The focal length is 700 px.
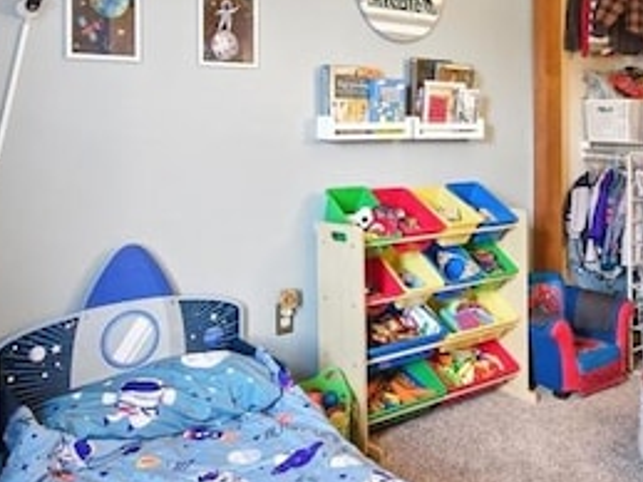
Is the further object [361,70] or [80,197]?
[361,70]

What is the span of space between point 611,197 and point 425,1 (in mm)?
1560

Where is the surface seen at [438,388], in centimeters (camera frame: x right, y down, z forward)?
(51, 62, 306)

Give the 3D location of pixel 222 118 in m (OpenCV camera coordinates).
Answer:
(-0.37, -0.48, 2.69)

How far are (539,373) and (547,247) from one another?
73 centimetres

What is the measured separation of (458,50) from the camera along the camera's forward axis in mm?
3319

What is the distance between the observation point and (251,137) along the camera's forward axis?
2.77 m

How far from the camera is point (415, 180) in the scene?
327cm

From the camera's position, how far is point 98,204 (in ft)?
8.17

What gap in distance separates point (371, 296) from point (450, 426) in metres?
0.67

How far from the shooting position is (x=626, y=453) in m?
2.71

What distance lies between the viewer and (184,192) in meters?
2.66

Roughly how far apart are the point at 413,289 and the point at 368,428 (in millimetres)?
574

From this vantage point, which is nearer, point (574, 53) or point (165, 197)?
point (165, 197)

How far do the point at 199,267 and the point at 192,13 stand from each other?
3.11ft

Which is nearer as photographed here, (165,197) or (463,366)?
(165,197)

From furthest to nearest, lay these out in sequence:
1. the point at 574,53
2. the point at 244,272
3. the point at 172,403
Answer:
the point at 574,53, the point at 244,272, the point at 172,403

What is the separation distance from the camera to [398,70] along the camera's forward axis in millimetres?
3148

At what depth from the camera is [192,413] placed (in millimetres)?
2405

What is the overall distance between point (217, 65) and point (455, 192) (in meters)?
1.32

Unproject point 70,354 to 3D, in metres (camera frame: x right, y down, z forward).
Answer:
(-0.79, 0.34, 2.42)

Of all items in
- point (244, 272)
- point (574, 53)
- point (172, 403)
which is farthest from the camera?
point (574, 53)

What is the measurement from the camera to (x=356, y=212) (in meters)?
2.93
